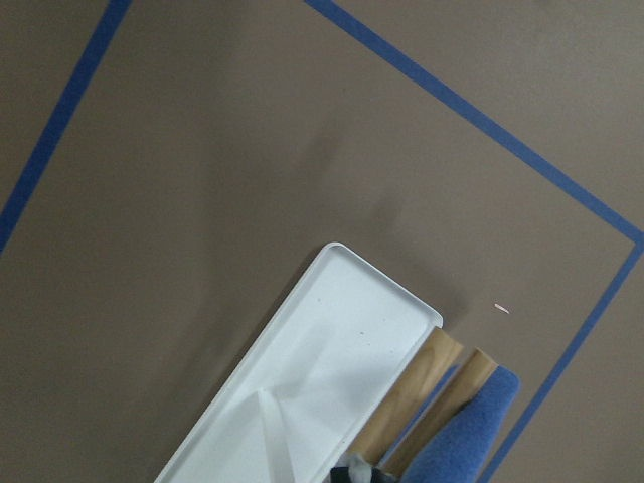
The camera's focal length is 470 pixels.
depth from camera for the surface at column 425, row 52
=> 30.7 cm, roughly.
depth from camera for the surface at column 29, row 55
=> 26.7 cm, roughly.
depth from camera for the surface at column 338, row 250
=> 32.5 cm, roughly.
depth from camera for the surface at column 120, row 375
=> 31.8 cm, roughly.
